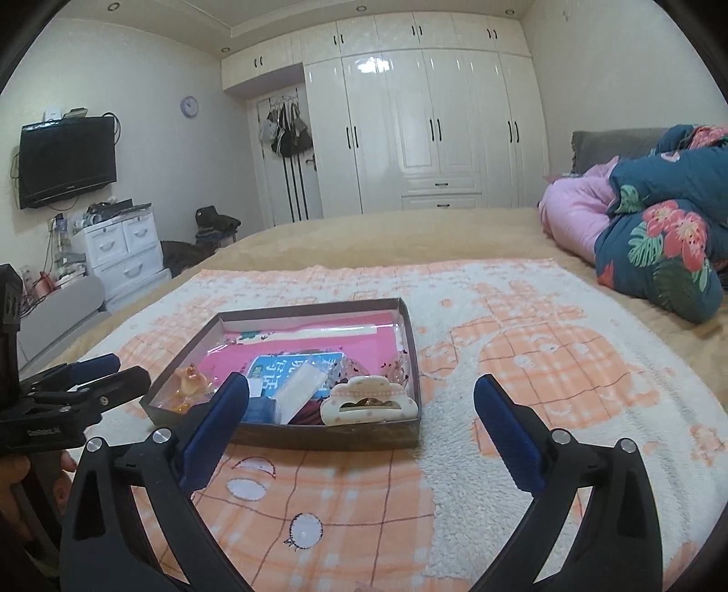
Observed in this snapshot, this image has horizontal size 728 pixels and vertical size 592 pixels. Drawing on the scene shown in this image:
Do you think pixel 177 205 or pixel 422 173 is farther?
pixel 422 173

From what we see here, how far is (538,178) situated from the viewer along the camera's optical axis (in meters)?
2.187

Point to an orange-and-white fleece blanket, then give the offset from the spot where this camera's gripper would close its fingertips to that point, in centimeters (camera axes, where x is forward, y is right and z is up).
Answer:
[523,364], offset (14.7, 18.5, -3.9)

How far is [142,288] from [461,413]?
1729 millimetres

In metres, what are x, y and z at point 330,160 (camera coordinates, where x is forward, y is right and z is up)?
(2.490, -0.308, 1.365)

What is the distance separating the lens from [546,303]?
391 mm

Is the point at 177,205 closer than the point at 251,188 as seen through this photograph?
Yes

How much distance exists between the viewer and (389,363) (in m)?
0.272

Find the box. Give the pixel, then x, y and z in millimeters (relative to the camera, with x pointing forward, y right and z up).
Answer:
(410, 346), at (302, 53, -52)

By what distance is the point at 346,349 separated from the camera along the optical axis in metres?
0.360

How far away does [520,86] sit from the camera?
5.968ft

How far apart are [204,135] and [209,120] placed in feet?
0.690

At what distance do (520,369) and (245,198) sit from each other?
3.362 meters

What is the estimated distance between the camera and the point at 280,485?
0.185 meters

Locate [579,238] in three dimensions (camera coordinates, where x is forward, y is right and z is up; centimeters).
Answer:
(55.0, 56.6, 15.9)

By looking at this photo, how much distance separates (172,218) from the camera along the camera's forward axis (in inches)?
73.74

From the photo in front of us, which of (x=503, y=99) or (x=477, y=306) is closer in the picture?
(x=477, y=306)

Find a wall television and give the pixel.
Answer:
[66,160]

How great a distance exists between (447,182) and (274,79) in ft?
7.399

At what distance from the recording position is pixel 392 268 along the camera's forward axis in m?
0.636
